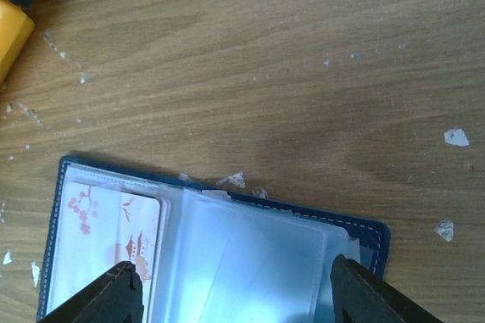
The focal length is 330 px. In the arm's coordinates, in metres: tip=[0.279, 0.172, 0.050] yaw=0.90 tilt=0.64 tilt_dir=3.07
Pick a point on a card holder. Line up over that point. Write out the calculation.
Card holder: at (238, 264)
Where the gripper would land: (265, 260)
Offset right in the image ≈ -0.011 m
Offset up in the image ≈ -0.002 m
Image right, in the arm's axes = (cos(yaw), sin(yaw)) = (cos(0.90), sin(0.90)) = (0.622, 0.783)
Image up, in the arm's axes = (-sin(yaw), cos(yaw)) = (-0.783, 0.622)
Move = offset right * image right + offset up * image up = -0.011 * (0.622, 0.783) + (-0.002) * (-0.783, 0.622) = (-0.005, -0.010) m
New position = tip + move = (0.279, 0.172) + (-0.005, -0.010) = (0.274, 0.162) m
Distance to move = sqrt((-0.005)^2 + (-0.010)^2) = 0.011 m
Lined up to begin with (within 0.02 m)? 0.011 < 0.02, so yes
